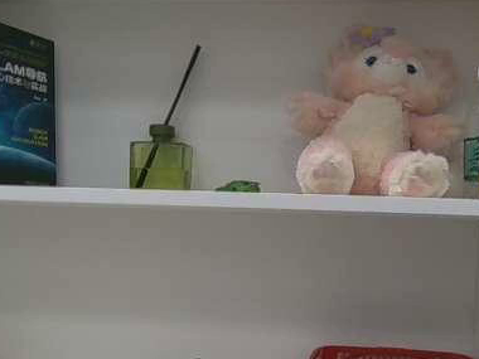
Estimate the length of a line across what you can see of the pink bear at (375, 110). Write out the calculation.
Actual size ~ 20.6 cm
Opposite edges: (294, 108), (435, 112)
Size in pixels = sqrt((435 - 294)**2 + (112 - 108)**2) = 141 px
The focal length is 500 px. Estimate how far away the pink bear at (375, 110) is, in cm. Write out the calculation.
Depth = focal length * actual size / size in pixels = 500 * 20.6 / 141 = 73.0 cm
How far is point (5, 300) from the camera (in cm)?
87.0
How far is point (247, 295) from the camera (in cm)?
82.6
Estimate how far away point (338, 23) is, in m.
0.789
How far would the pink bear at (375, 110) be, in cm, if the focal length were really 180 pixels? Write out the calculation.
Depth = focal length * actual size / size in pixels = 180 * 20.6 / 141 = 26.3 cm
